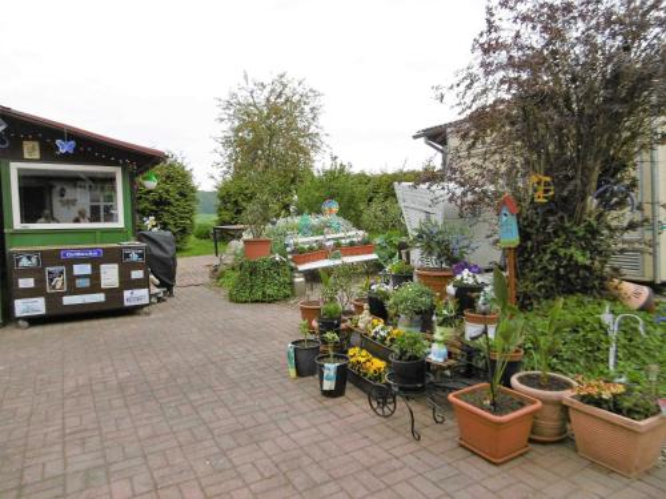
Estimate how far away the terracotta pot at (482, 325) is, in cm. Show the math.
Endpoints: (463, 325), (496, 325)
Physical span ≈ 27.9 cm
Apparent span = 496 - 463 = 33 px
Focal length ≈ 460 px
Distance from the camera = focal length · physical span / apparent span = 460 · 27.9 / 33 = 388.9 cm
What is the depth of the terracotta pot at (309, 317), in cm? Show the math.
Endpoints: (310, 300), (310, 330)
Physical span ≈ 36.5 cm
Apparent span = 330 - 300 = 30 px
Distance from the camera = focal length · physical span / apparent span = 460 · 36.5 / 30 = 559.7 cm
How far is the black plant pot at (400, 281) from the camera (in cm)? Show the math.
Endpoints: (390, 281), (413, 278)
Physical span ≈ 32.1 cm
Apparent span = √((413 - 390)² + (281 - 278)²) = 23 px
Distance from the camera = focal length · physical span / apparent span = 460 · 32.1 / 23 = 642.0 cm
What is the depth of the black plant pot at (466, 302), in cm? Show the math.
Endpoints: (461, 285), (461, 315)
Physical span ≈ 29.6 cm
Apparent span = 315 - 285 = 30 px
Distance from the camera = focal length · physical span / apparent span = 460 · 29.6 / 30 = 453.9 cm
